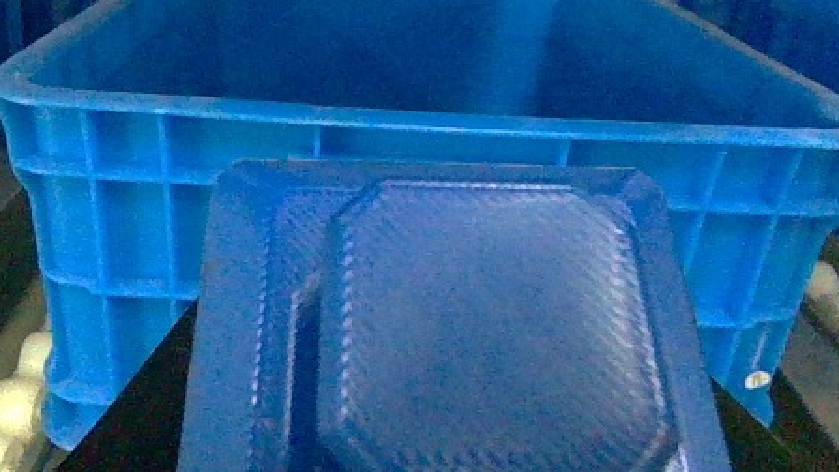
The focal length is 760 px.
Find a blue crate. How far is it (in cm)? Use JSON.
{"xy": [332, 446], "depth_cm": 5.8}
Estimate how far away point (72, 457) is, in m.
0.067
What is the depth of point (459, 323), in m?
0.062
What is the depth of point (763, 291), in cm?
28.3
